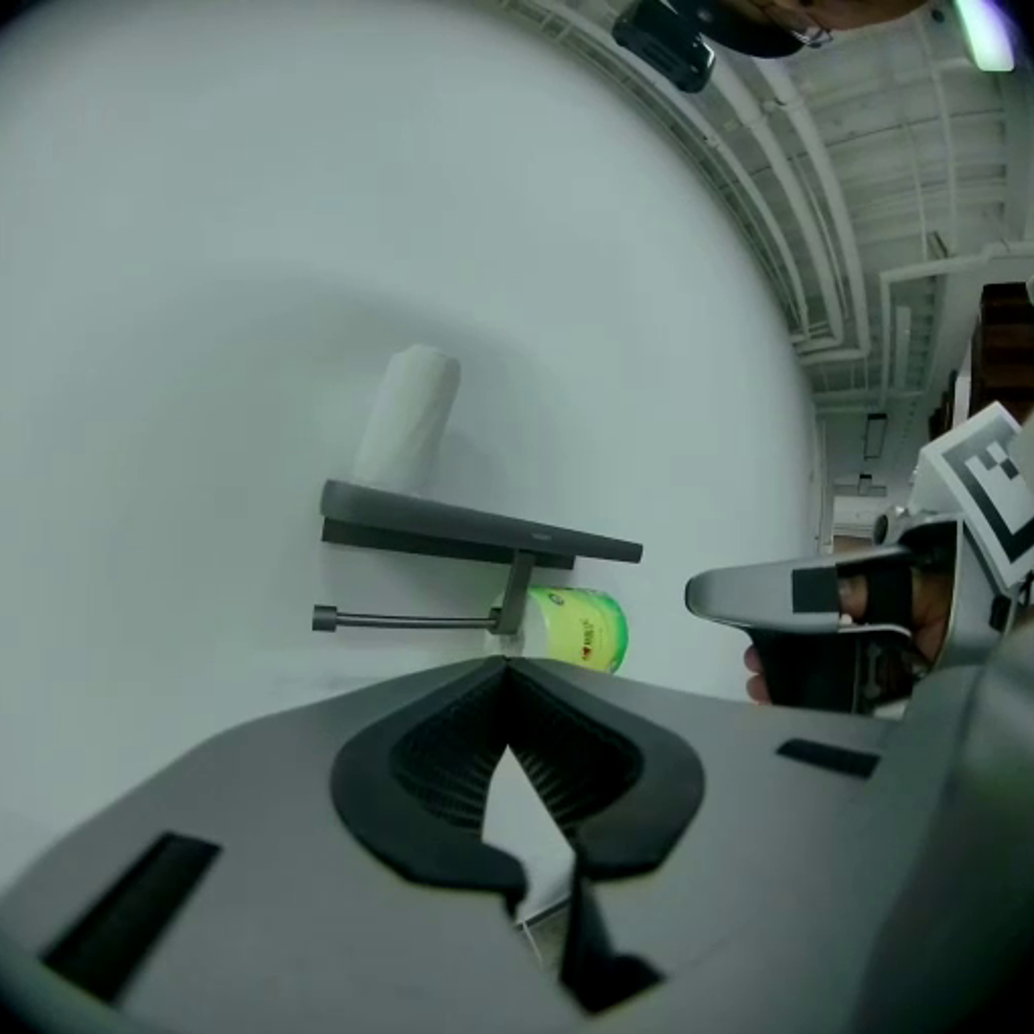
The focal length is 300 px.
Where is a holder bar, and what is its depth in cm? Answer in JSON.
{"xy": [404, 621], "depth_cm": 19.4}
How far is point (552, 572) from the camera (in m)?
0.35
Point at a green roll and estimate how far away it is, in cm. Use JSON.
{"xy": [574, 629], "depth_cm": 22.6}
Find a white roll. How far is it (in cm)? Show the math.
Position in the image: (404, 416)
Opposite edges: (372, 408), (442, 431)
Size in pixels = √((442 − 372)² + (431 − 408)²) = 74 px
True size ≈ 5.0 cm
Distance = focal length × true size / size in pixels = 300 × 5.0 / 74 = 20.3 cm
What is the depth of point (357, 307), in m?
0.22
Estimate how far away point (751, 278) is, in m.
0.73
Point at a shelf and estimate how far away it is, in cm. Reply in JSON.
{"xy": [479, 534], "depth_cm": 19.4}
